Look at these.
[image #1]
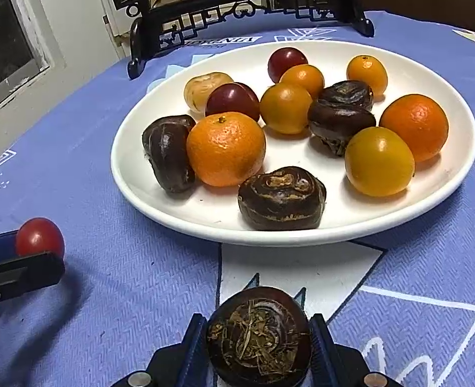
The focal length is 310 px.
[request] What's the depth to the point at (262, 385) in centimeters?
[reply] 9.0
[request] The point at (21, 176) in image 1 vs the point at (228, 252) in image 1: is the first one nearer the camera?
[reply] No
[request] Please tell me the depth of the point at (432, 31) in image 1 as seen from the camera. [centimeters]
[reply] 42.5
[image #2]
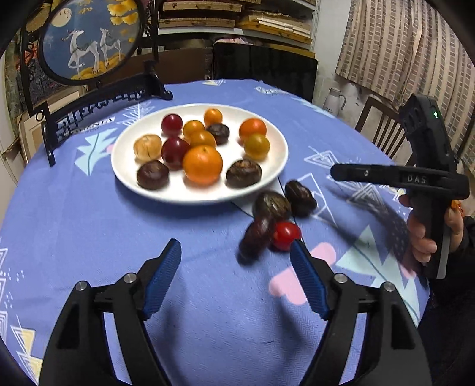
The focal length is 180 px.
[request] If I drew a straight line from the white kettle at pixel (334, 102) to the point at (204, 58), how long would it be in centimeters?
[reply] 105.5
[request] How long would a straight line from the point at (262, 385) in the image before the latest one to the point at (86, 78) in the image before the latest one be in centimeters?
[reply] 148.5
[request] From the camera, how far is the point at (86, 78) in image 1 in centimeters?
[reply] 123.9
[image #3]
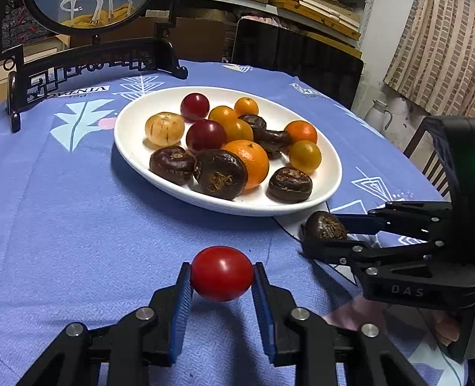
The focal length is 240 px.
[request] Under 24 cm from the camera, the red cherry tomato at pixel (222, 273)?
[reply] Yes
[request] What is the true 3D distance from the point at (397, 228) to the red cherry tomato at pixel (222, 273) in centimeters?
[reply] 16.3
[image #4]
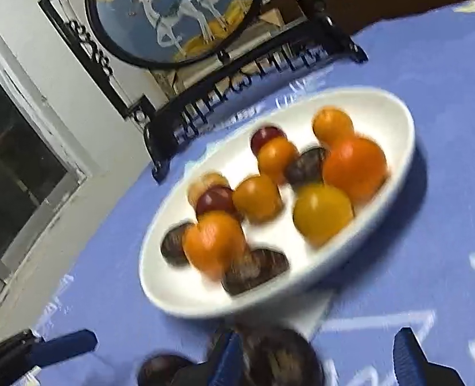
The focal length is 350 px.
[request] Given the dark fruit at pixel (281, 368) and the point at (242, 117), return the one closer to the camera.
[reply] dark fruit at pixel (281, 368)
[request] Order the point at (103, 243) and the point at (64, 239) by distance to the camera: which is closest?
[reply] point at (103, 243)
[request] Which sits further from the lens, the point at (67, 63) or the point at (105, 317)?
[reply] point at (67, 63)
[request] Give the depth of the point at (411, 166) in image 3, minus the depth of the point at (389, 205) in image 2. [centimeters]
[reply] 18.6
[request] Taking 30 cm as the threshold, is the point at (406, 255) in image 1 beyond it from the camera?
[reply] No
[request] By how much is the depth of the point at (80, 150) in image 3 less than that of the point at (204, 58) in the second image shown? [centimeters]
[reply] 75.3
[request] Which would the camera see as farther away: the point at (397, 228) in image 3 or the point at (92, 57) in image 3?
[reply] point at (92, 57) in image 3
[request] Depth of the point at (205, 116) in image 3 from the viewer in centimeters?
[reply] 28.9
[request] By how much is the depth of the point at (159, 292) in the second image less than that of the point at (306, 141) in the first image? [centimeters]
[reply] 12.9
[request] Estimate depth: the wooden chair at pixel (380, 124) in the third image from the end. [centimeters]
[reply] 59.5
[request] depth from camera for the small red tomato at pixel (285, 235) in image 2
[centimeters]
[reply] 15.6
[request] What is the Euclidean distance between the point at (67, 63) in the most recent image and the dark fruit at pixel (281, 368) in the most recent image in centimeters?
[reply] 160.1
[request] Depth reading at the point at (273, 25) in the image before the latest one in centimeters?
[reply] 110.7
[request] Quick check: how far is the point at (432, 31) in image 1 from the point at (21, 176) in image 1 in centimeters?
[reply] 67.6
